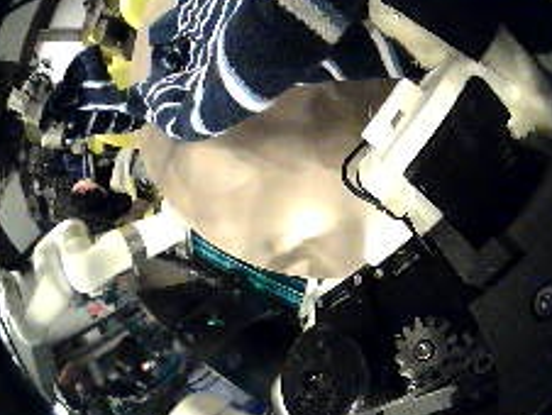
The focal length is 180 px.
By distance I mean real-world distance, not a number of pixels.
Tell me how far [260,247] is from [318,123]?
19.4cm

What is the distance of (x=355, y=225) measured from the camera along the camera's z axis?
195 mm

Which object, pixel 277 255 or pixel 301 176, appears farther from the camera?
pixel 277 255

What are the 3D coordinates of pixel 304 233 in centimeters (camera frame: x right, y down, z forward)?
(3.5, 3.3, 23.1)

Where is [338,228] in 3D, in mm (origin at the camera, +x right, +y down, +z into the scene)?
(71, 26, 207)

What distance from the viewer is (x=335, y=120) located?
6.59 inches

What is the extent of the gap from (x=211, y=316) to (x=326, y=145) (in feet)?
1.242

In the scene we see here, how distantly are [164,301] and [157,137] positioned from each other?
374mm

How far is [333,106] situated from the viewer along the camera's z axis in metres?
0.163

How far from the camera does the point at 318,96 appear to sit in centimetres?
16.6

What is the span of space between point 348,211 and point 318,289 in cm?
18.9

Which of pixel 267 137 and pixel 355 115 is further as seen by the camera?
pixel 267 137

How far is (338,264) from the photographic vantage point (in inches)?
8.76

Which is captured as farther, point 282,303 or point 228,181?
point 282,303

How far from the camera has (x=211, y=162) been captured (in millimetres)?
275

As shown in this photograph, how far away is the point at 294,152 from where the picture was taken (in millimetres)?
203

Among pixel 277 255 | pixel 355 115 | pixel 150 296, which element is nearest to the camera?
pixel 355 115

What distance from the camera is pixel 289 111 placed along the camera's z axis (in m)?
0.188

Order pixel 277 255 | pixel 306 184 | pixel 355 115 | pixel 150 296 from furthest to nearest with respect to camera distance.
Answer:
pixel 150 296
pixel 277 255
pixel 306 184
pixel 355 115

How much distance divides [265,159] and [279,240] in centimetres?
11.1

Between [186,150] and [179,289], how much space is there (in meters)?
0.378

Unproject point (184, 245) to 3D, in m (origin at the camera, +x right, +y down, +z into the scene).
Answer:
(-0.260, 0.114, 0.504)

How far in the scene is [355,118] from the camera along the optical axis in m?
0.157
